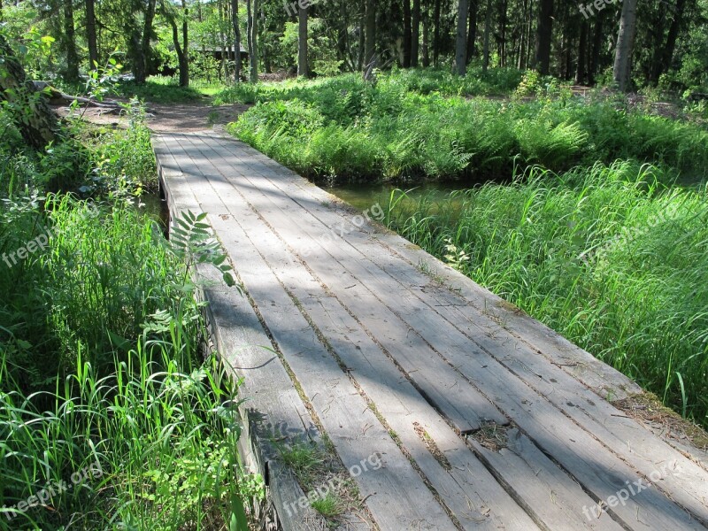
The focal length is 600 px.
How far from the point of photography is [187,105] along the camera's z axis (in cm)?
2194

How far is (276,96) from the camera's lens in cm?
1711

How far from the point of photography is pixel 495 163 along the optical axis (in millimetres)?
10906

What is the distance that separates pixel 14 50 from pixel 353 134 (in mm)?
5784

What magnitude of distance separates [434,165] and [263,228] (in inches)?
216

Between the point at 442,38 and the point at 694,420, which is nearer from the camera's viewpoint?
the point at 694,420

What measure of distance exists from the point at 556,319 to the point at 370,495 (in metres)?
2.64

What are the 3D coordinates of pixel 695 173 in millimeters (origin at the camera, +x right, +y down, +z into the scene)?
(6312, -1711, 11062)

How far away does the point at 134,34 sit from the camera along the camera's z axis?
26.3 meters

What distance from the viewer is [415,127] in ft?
37.2

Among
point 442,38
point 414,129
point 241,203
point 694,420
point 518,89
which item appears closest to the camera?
point 694,420

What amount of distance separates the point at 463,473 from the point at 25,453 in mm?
2120

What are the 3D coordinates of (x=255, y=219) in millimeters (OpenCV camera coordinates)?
(-948, -446, 5742)

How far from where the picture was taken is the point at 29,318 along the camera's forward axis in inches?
154

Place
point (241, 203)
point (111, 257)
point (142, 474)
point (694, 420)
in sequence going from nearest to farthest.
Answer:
point (142, 474) → point (694, 420) → point (111, 257) → point (241, 203)

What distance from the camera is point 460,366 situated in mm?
2992

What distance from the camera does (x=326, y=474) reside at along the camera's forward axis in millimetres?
2193

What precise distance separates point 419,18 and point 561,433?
37.6 m

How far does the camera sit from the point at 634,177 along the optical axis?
921cm

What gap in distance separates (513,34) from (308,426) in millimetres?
46526

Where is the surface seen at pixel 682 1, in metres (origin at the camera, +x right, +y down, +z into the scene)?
(15.91, -12.78, 28.94)

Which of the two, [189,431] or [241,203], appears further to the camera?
[241,203]

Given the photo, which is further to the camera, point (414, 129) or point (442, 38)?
point (442, 38)
